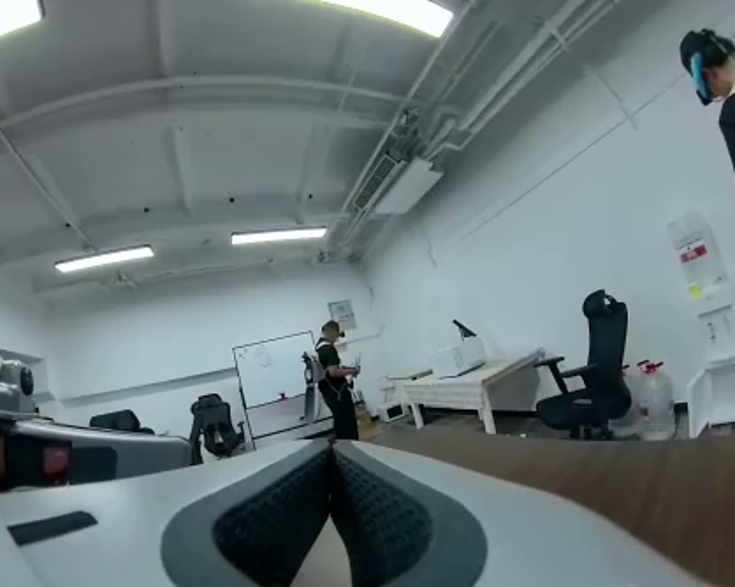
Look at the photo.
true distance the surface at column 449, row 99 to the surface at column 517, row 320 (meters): 2.37
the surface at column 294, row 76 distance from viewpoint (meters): 2.00
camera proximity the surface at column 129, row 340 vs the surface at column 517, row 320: surface at column 517, row 320
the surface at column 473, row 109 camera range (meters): 2.01
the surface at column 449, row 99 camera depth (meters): 2.46
